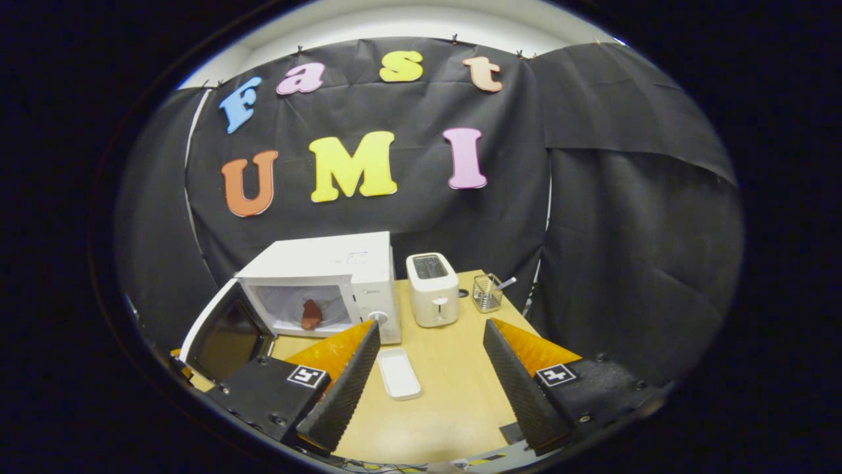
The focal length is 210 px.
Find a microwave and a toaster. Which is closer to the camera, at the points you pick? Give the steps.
Microwave: pixel (331, 272), depth: about 42.1 cm
Toaster: pixel (434, 280), depth: about 54.0 cm
Compare the depths: 42.1 < 54.0
Closer: microwave
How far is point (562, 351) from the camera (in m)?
0.08
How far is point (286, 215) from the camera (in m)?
0.74
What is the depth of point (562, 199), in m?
0.80
